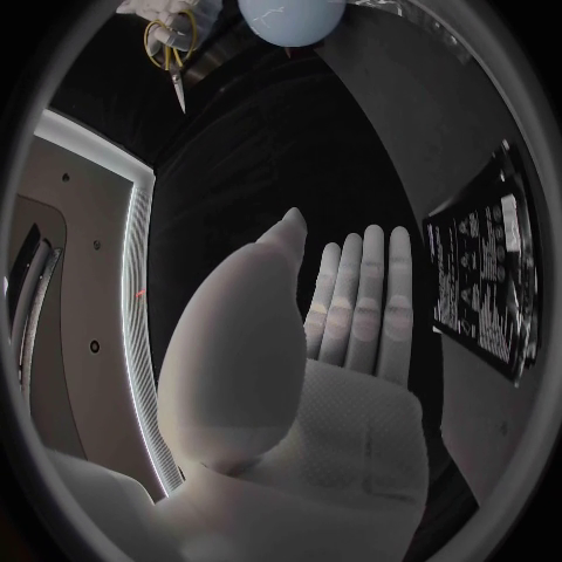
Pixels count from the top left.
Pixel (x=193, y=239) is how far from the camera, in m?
0.884 m
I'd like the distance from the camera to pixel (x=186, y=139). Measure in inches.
41.3 in
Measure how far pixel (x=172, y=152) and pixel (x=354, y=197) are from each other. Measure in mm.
1661 mm
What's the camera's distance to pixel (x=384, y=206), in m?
0.497 m
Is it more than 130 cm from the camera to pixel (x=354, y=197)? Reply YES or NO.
NO
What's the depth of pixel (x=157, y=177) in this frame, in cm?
122.7 cm
